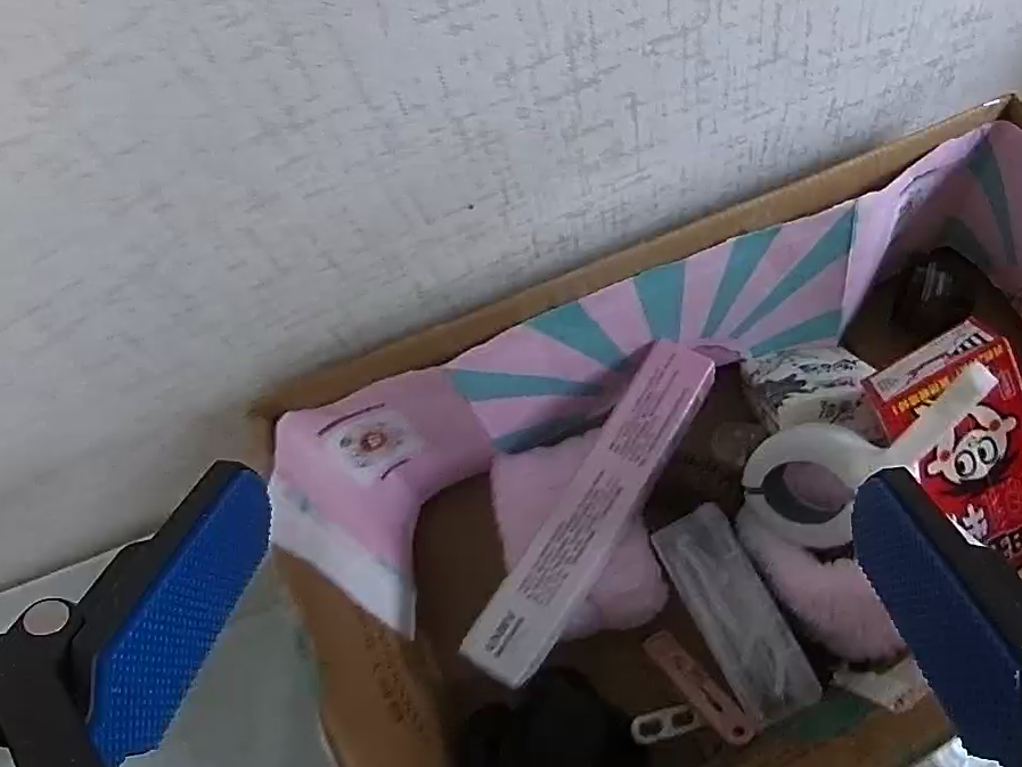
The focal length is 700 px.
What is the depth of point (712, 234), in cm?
21.0
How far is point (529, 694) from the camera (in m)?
0.203
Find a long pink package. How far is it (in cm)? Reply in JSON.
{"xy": [508, 641], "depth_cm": 19.7}
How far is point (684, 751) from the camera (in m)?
0.195
